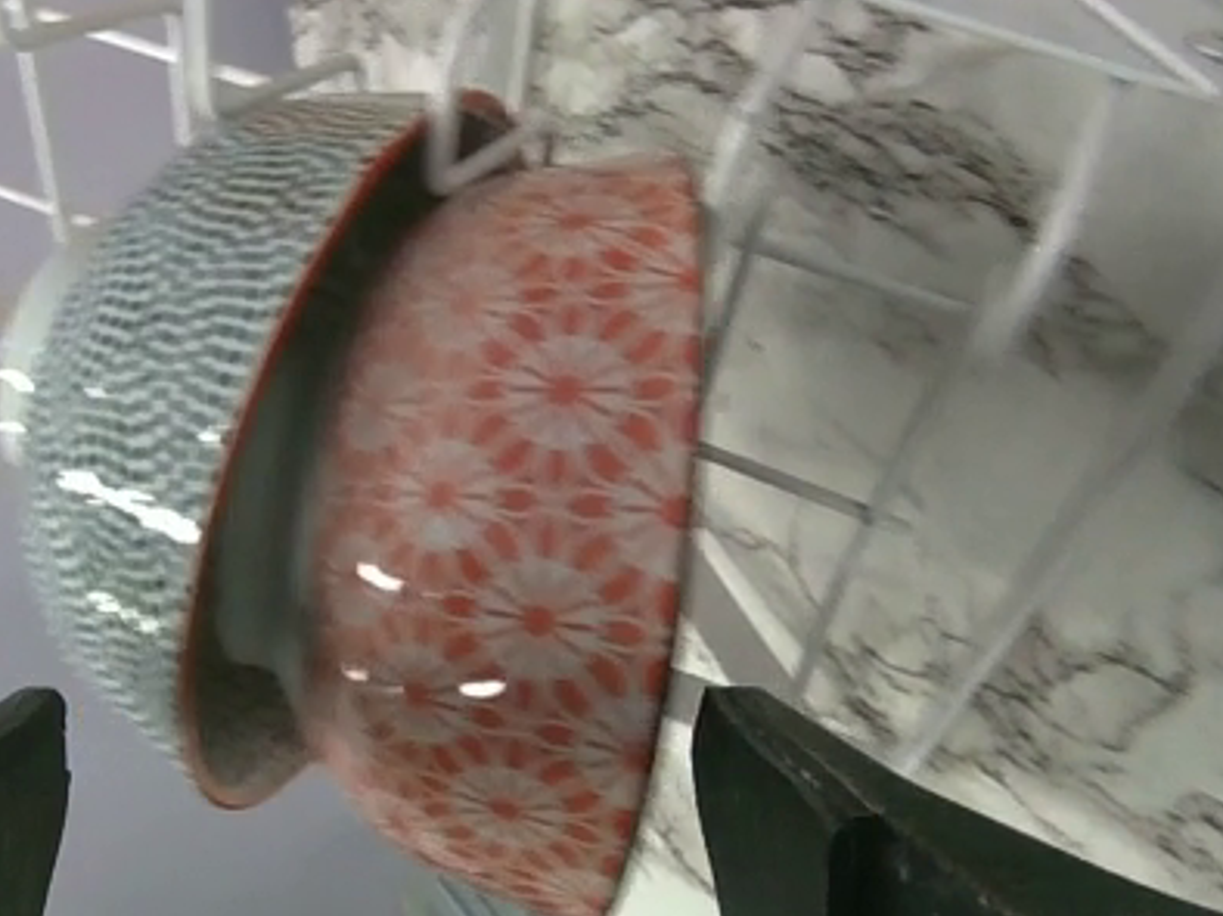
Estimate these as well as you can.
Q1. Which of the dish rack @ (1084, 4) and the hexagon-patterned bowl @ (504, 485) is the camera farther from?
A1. Probably the dish rack.

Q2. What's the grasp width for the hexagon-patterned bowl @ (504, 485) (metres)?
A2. Best guess: 0.043 metres.

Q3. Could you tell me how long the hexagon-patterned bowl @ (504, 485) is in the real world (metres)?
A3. Somewhere around 0.093 metres.

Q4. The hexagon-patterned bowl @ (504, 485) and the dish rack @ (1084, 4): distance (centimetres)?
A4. approx 10.3 centimetres

